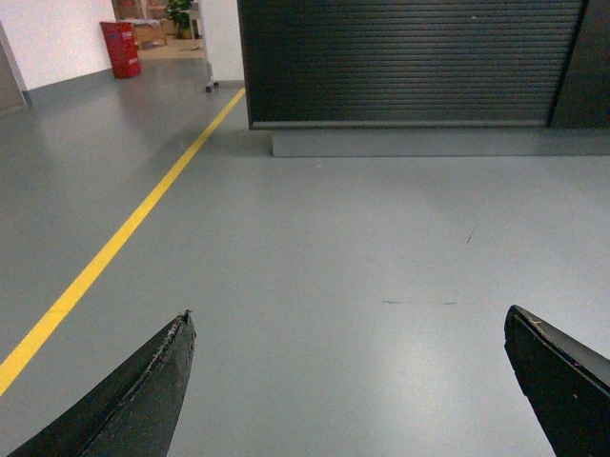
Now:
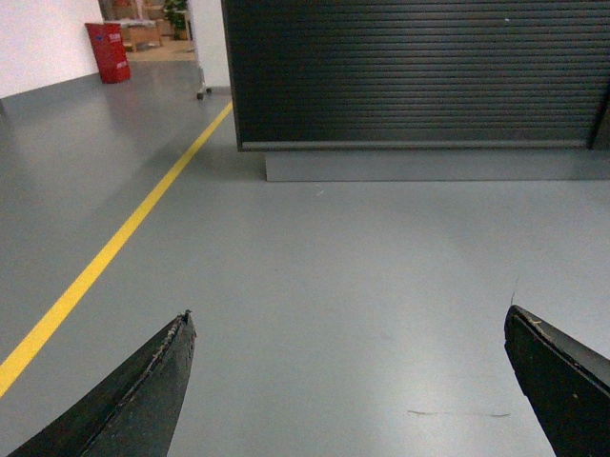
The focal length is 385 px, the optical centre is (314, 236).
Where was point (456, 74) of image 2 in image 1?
[435, 63]
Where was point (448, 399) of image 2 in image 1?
[418, 299]
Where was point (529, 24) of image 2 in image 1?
[495, 21]
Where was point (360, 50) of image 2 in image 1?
[354, 43]
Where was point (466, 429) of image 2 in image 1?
[430, 316]
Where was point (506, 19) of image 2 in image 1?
[473, 17]
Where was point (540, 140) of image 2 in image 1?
[508, 120]
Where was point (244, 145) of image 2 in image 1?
[254, 124]
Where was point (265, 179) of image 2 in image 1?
[272, 155]
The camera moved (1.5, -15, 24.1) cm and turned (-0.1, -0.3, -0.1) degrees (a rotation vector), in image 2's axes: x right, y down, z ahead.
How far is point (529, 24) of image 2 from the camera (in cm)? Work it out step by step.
Match in image 1: (495, 21)
Lens distortion: small
Without the rotation = (495, 21) rotated by (0.1, 0.3, 0.1) degrees = (498, 20)
Parallax in x = 498 - 529 = -31 px
Pixels from centre = 498 - 314 = 184 px
Depth = (focal length × move right - pixels from centre × move ahead) / parallax = (385 × 1.5 - 184 × 24.1) / (-31) = (577.5 - 4434.4) / (-31) = -3856.9 / (-31) = 124.4 cm
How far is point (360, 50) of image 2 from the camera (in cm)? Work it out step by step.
Match in image 1: (354, 43)
Lens distortion: small
Without the rotation = (354, 43) rotated by (0.1, 0.3, 0.1) degrees = (356, 42)
Parallax in y = 42 - 50 = -8 px, too small to triangulate
Estimated depth ≈ 126.2 cm
